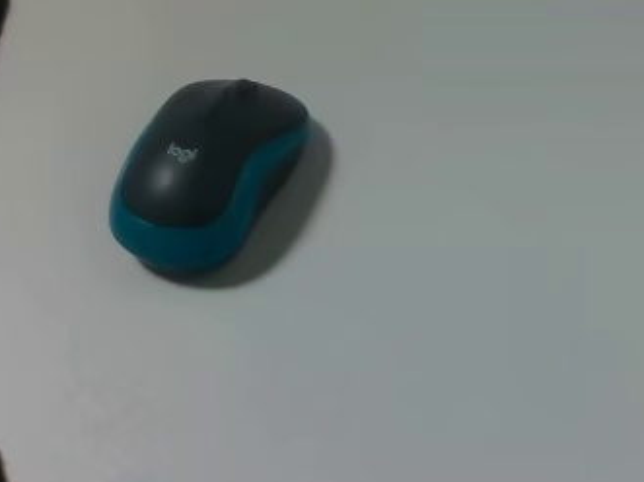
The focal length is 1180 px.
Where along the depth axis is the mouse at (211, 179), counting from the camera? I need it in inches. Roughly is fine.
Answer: 18 inches
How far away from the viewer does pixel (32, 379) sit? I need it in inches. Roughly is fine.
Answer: 17 inches
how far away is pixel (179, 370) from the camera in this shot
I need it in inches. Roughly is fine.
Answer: 17 inches
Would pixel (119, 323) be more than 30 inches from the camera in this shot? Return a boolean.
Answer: false
